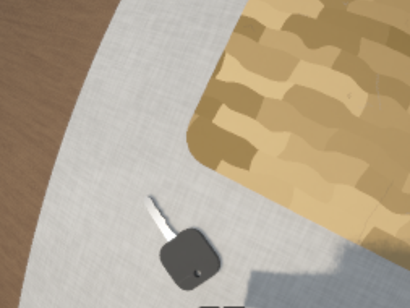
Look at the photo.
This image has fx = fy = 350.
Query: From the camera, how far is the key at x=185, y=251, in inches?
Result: Looks like 6.7 in.
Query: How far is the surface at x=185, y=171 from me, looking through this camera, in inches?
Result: 7.0 in or so.
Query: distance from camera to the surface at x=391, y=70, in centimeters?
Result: Roughly 14.2 cm.
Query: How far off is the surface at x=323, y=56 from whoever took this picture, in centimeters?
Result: Maybe 15.4 cm.
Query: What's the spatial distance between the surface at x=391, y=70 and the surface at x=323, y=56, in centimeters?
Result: I get 3.3 cm.
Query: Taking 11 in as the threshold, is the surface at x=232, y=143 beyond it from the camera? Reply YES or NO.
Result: NO
